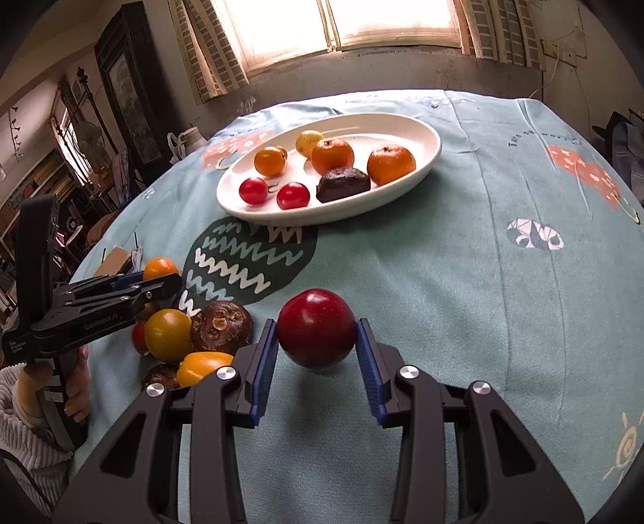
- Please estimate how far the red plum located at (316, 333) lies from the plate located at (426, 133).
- Approximately 24.9 centimetres.
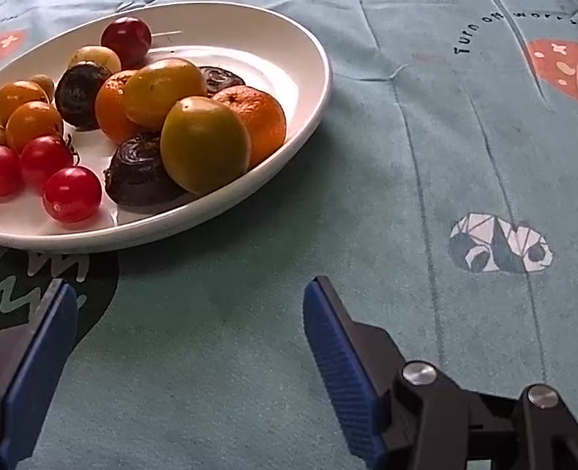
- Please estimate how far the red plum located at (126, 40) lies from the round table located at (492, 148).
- Approximately 26.0 centimetres.
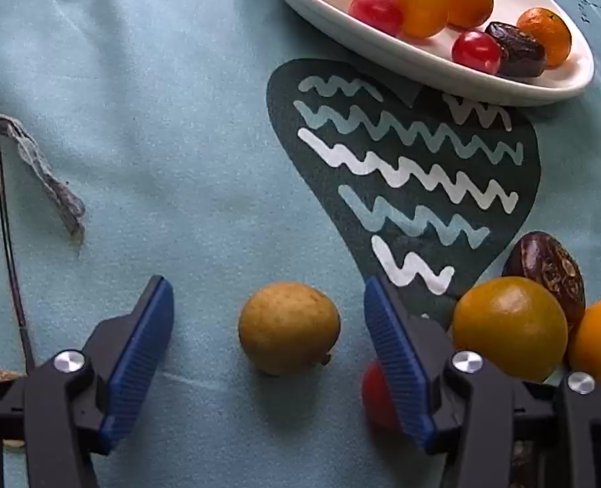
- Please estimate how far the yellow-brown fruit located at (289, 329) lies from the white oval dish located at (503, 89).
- Approximately 14.5 centimetres.
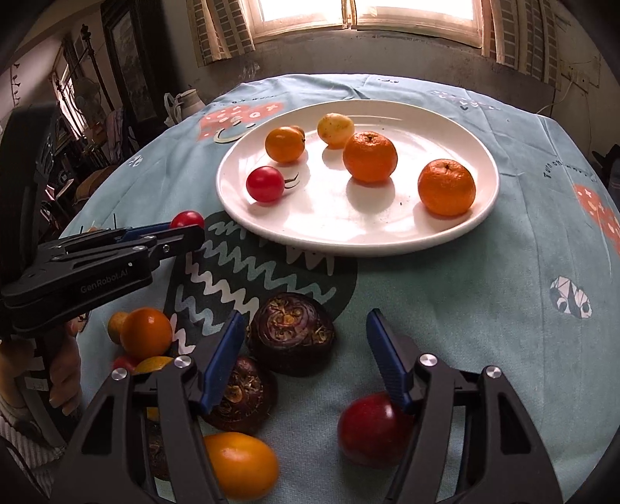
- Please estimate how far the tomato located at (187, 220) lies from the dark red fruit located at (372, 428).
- Approximately 17.6 centimetres.
